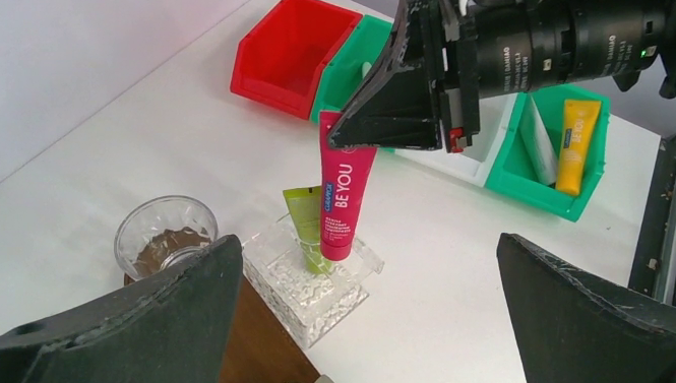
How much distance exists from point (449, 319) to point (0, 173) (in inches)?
21.45

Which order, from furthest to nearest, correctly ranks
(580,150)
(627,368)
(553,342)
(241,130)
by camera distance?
(241,130) > (580,150) > (553,342) > (627,368)

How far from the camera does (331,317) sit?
46.6cm

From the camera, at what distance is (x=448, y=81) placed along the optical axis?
250mm

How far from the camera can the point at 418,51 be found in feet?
0.81

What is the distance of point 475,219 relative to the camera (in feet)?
1.76

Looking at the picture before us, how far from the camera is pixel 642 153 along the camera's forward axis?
2.007ft

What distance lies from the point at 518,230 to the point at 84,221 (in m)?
0.52

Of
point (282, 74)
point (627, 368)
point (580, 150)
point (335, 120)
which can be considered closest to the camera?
point (627, 368)

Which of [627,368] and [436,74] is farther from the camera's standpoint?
[436,74]

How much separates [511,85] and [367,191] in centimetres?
32.0

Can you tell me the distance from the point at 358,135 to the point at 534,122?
378mm

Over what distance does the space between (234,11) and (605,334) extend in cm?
77.9

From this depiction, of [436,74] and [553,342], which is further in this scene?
[436,74]

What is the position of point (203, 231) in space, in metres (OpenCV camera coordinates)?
(-0.125, 0.037, 0.423)

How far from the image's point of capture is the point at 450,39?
0.22 meters

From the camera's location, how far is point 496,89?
0.25 m

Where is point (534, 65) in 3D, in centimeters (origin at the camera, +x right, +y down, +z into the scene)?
(11.1, -7.1, 23.7)

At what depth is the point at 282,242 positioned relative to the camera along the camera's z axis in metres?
0.52

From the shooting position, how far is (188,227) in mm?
423

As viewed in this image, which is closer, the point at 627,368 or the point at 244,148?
the point at 627,368

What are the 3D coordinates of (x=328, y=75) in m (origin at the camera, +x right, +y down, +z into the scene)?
(-0.011, -0.149, 0.566)

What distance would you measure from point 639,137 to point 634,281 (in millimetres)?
252
